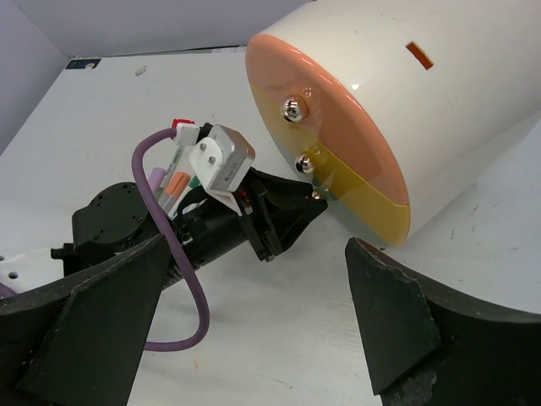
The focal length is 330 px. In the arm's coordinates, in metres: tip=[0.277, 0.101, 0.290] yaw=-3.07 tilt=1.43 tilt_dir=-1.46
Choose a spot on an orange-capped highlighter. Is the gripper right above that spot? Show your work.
Orange-capped highlighter: pixel (179, 182)
Going straight down, the gripper lands at: (332, 342)
Error right in the image ≈ -0.220 m
Error up in the image ≈ 0.246 m
Image right, in the arm's axes = (cos(yaw), sin(yaw)) = (cos(-3.07), sin(-3.07)) = (-0.997, -0.072)
Image up, in the arm's axes = (-sin(yaw), cos(yaw)) = (0.072, -0.997)
Move = error right * image right + error up * image up = -0.220 * (-0.997, -0.072) + 0.246 * (0.072, -0.997) = (0.237, -0.229) m
Target = tip + move = (0.277, 0.101) + (0.237, -0.229) = (0.514, -0.128) m
Distance to move = sqrt(0.237^2 + (-0.229)^2) = 0.330 m
Lined up (within 0.02 m)? 0.330 >= 0.02, so no
